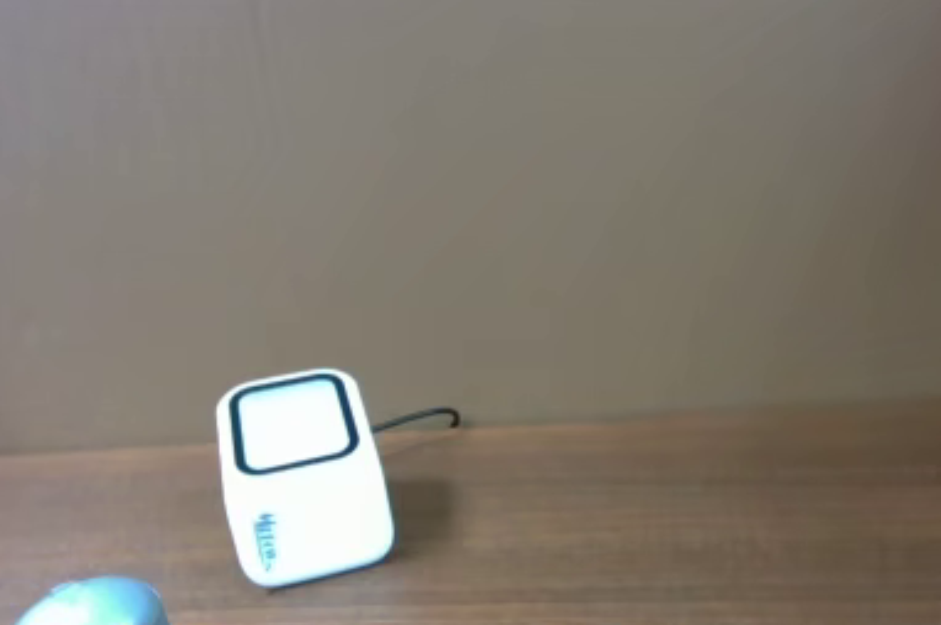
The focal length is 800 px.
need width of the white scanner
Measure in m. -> 0.087 m.
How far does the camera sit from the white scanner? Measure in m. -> 0.450 m.
